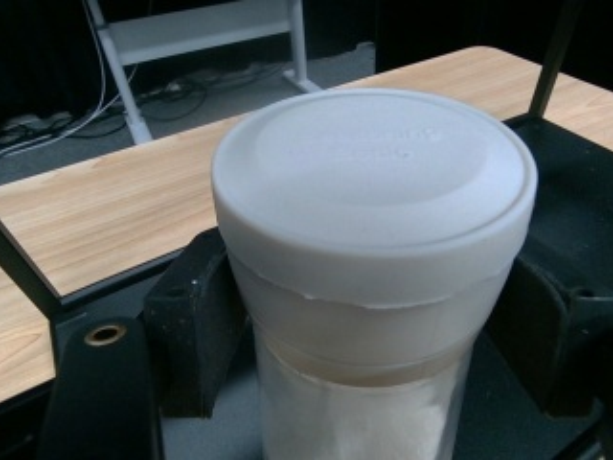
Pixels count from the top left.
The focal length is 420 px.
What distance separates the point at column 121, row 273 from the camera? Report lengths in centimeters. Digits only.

23.8

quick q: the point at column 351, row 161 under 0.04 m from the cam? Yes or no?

No

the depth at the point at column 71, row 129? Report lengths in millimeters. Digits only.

1697

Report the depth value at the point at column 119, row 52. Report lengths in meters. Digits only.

1.504

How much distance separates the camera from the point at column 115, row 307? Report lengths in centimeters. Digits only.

22.6

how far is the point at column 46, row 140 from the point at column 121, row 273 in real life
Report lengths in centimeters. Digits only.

173.9

